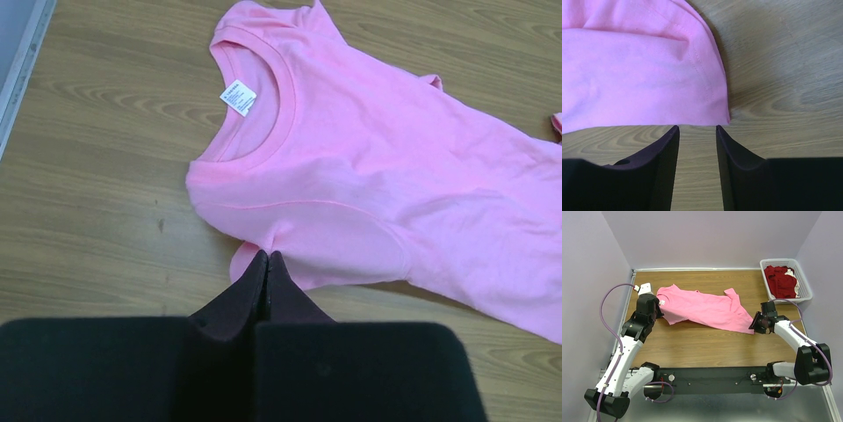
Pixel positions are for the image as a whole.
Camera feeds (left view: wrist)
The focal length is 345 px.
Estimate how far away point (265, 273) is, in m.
0.115
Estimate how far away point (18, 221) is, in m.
0.342
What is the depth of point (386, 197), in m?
0.386
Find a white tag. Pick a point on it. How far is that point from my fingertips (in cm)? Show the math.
Where the fingertips would meet: pixel (268, 258), depth: about 14.9 cm
White tag: pixel (238, 96), depth: about 39.7 cm
Forward = object depth - fingertip depth = 39.7 - 14.9 = 24.8 cm
Right of the fingertips: about -4.6 cm
Down from the fingertips: about -15.5 cm
Straight-line distance = sqrt(forward^2 + right^2 + down^2) = sqrt(24.8^2 + (-4.6)^2 + (-15.5)^2) = 29.6 cm
